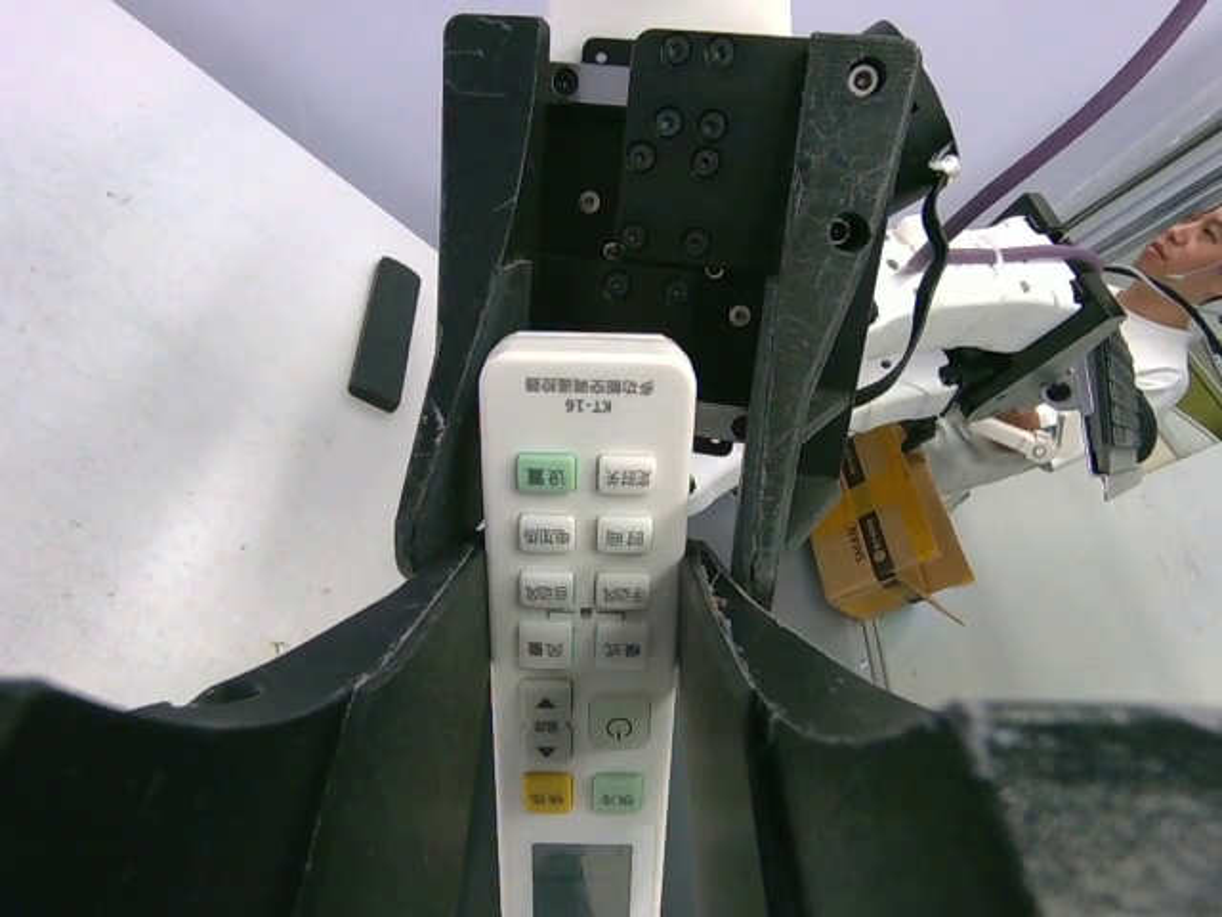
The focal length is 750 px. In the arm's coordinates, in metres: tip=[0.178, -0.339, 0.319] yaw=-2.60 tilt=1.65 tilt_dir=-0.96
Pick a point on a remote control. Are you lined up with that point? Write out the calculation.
Remote control: at (587, 415)
Going straight down, the gripper lands at: (108, 888)
Gap right in the picture ~ -0.022 m (measured parallel to the ground, though from here the point appears right of the landing spot)
Gap up in the picture ~ 0.000 m
Picture right, in the arm's axes = (cos(yaw), sin(yaw)) = (cos(-2.60), sin(-2.60)) = (-0.857, -0.516)
Picture up, in the arm's axes = (-sin(yaw), cos(yaw)) = (0.516, -0.857)
Move = gap right * picture right + gap up * picture up = -0.022 * (-0.857, -0.516) + 0.000 * (0.516, -0.857) = (0.019, 0.011) m
Target = tip + move = (0.178, -0.339) + (0.019, 0.011) = (0.197, -0.328) m
Distance to move = sqrt(0.019**2 + 0.011**2) = 0.022 m
Lined up (within 0.02 m)? 0.022 >= 0.02, so no
